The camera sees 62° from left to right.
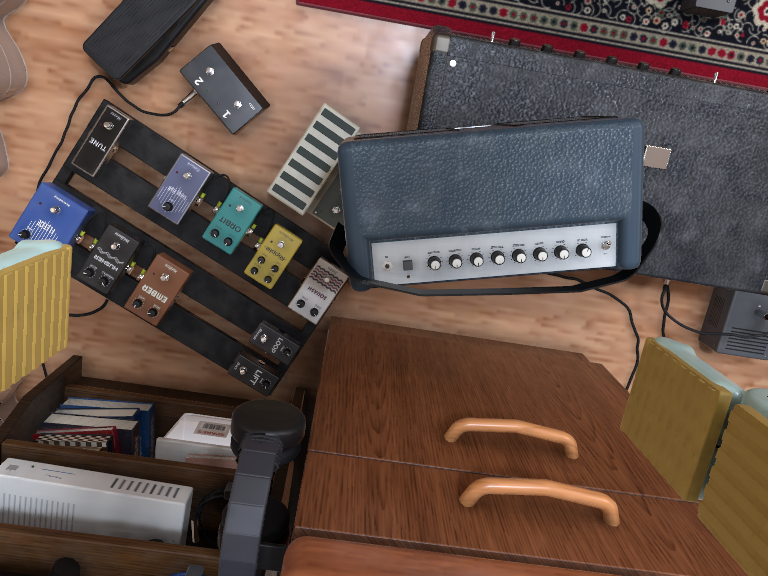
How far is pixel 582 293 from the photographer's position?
4.254ft

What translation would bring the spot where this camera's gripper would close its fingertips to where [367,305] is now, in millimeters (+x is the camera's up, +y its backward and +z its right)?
(-19, -1092, -26)

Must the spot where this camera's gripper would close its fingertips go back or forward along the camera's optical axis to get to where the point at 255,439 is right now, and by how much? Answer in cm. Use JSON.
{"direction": "forward", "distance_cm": 50.3}

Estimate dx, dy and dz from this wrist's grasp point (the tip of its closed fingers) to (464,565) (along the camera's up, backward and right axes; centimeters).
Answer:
(-23.7, -38.2, 8.1)

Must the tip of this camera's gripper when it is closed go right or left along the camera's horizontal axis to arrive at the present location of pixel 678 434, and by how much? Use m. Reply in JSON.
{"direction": "right", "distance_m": 0.089}

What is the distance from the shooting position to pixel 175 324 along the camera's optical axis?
122.2 cm

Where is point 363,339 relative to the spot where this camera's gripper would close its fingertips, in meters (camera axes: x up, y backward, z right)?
(-0.075, -0.935, -0.029)

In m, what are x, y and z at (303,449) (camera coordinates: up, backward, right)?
(-0.347, -1.371, -0.173)

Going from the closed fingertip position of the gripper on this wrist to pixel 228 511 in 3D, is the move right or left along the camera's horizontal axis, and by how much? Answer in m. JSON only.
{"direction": "left", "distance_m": 0.149}

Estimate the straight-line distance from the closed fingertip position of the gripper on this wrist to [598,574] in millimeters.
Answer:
521

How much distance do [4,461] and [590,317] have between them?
1085 mm

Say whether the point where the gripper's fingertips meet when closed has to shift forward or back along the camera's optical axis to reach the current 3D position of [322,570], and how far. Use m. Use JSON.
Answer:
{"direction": "forward", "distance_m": 0.346}

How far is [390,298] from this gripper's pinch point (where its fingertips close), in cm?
108.9

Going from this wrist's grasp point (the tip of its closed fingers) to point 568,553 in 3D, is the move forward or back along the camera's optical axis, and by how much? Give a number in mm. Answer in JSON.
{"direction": "forward", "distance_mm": 432}

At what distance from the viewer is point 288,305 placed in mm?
1203

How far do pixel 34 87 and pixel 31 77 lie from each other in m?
0.02

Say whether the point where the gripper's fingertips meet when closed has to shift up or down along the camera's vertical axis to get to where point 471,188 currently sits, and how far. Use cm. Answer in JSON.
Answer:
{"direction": "up", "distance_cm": 13.8}

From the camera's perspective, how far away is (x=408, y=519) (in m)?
0.64

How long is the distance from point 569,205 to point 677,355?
0.63 meters

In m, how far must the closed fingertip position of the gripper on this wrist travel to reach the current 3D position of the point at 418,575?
0.43
